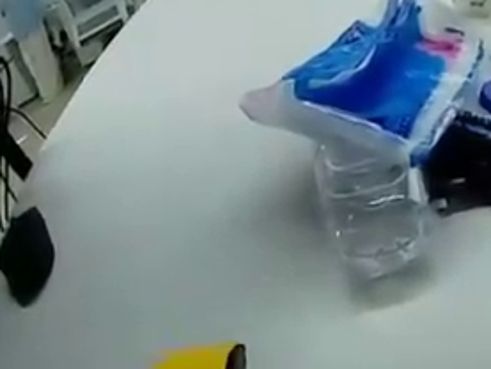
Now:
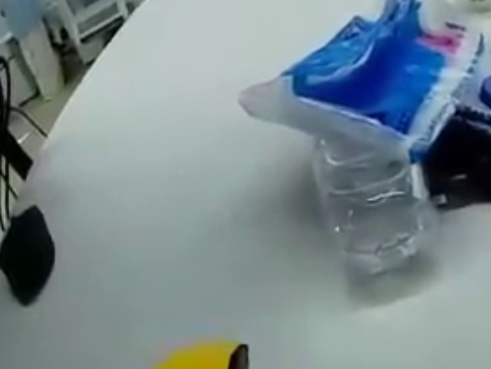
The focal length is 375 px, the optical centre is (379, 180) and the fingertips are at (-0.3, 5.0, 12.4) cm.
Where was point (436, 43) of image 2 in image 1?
[436, 48]
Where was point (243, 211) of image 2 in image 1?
[243, 215]
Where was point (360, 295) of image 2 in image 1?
[360, 299]
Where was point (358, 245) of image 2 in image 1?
[359, 249]
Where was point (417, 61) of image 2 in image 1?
[417, 66]
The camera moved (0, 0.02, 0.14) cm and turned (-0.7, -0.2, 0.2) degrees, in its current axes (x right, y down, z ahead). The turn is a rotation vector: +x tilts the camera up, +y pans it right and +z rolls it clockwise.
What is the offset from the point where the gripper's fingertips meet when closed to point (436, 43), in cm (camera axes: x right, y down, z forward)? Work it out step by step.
In image 1: (436, 48)
Lens distortion: small
With the camera's turn undone = (436, 48) rotated by (0.7, 0.2, -0.2) degrees = (437, 43)
Disparity in x = 437 − 436 = 1 px, too small to triangulate
Depth ≈ 22.4 cm
Right of the camera ≈ 3.7 cm
Down from the camera ≈ -8.7 cm
From the fingertips = (right, down, depth) − fingertips = (3.7, -8.7, 22.4) − (-0.3, 5.0, 12.4) = (4.0, -13.7, 10.0) cm
Is that point where the fingertips would close? no
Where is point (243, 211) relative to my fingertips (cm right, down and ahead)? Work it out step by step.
In image 1: (243, 215)
Lens distortion: small
With the camera's turn undone = (243, 215) rotated by (0.7, 0.2, -0.2) degrees = (245, 211)
Disparity in x = 245 − 243 = 2 px, too small to triangulate
Depth ≈ 23.1 cm
Right of the camera ≈ -8.8 cm
Down from the camera ≈ 2.0 cm
From the fingertips = (right, down, depth) − fingertips = (-8.8, 2.0, 23.1) − (-0.3, 5.0, 12.4) = (-8.5, -3.0, 10.7) cm
Is that point where the fingertips would close? no
